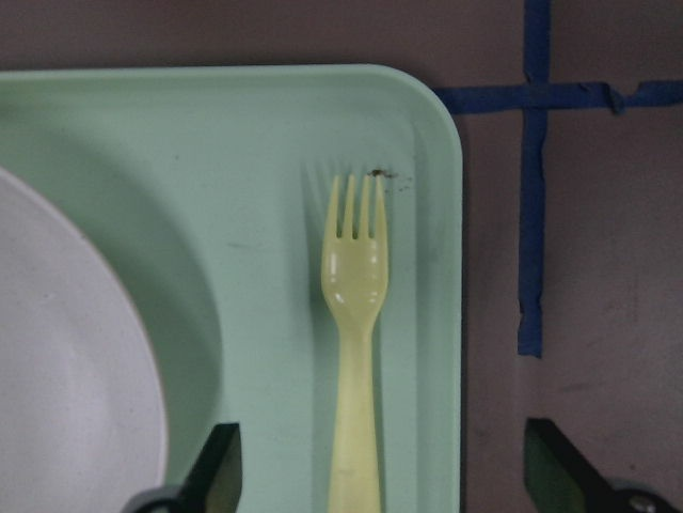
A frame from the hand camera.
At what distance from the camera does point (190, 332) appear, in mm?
190 millimetres.
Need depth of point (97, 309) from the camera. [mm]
179 millimetres.
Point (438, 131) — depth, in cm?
17.9 centimetres.
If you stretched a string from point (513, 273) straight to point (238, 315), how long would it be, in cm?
10.9 centimetres.
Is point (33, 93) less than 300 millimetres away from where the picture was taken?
Yep.
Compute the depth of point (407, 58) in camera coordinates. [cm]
18.3 centimetres.
